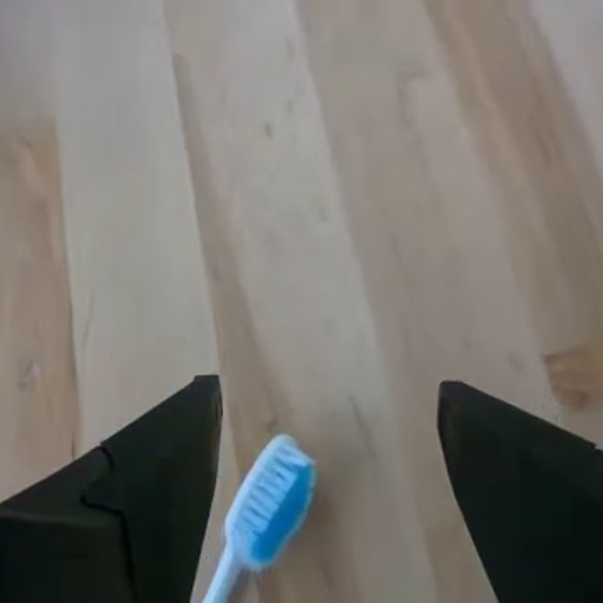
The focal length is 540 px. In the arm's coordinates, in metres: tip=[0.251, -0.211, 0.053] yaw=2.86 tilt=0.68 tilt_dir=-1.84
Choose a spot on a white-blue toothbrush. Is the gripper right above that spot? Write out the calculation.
White-blue toothbrush: at (263, 503)
Where the gripper would land: (320, 429)
Gap right in the image ≈ -0.016 m
Gap up in the image ≈ -0.020 m
Image right, in the arm's axes = (cos(yaw), sin(yaw)) = (cos(2.86), sin(2.86)) = (-0.961, 0.278)
Image up, in the arm's axes = (-sin(yaw), cos(yaw)) = (-0.278, -0.961)
Move = gap right × image right + gap up × image up = -0.016 × (-0.961, 0.278) + (-0.020) × (-0.278, -0.961) = (0.021, 0.015) m
Goal = tip + move = (0.251, -0.211) + (0.021, 0.015) = (0.272, -0.196) m
Length of the move = √(0.021² + 0.015²) = 0.026 m
Lined up (within 0.02 m)? 0.026 ≥ 0.02, so no
